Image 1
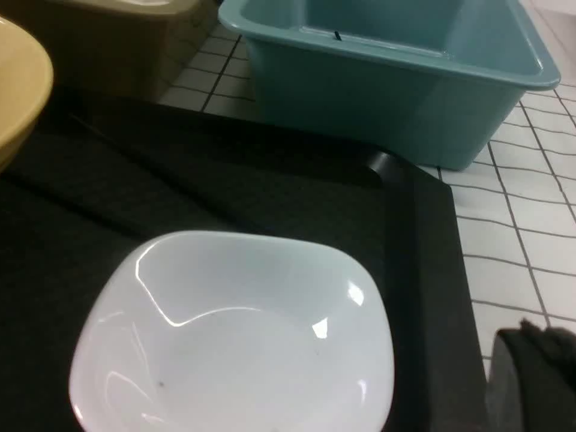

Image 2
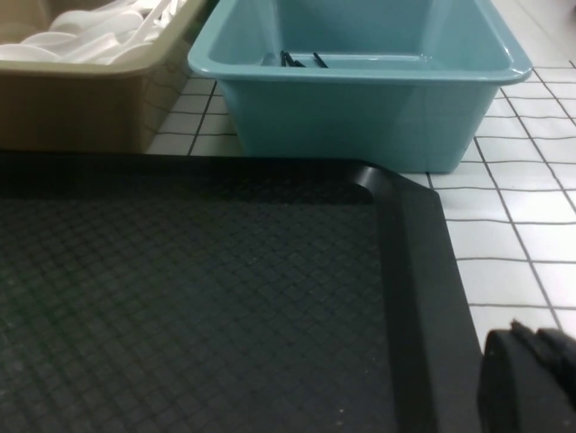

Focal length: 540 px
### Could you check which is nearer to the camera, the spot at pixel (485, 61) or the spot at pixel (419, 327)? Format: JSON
{"estimate": "spot at pixel (419, 327)"}

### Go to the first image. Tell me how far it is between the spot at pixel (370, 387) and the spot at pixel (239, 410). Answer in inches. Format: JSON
{"estimate_in": 2.3}

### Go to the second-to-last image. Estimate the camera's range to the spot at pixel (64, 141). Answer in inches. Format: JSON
{"estimate_in": 15.3}

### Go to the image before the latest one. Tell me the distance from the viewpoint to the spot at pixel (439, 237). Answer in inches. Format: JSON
{"estimate_in": 12.3}

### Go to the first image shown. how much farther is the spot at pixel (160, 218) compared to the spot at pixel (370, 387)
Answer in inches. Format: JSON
{"estimate_in": 4.4}

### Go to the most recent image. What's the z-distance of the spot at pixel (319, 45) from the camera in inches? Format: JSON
{"estimate_in": 24.4}

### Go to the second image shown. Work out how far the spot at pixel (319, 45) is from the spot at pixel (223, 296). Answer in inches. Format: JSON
{"estimate_in": 15.4}

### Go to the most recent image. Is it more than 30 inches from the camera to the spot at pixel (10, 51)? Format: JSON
{"estimate": false}

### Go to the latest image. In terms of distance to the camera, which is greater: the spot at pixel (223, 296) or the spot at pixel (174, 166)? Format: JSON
{"estimate": "spot at pixel (174, 166)"}

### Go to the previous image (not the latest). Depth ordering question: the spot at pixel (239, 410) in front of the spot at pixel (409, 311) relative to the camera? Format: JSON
{"estimate": true}

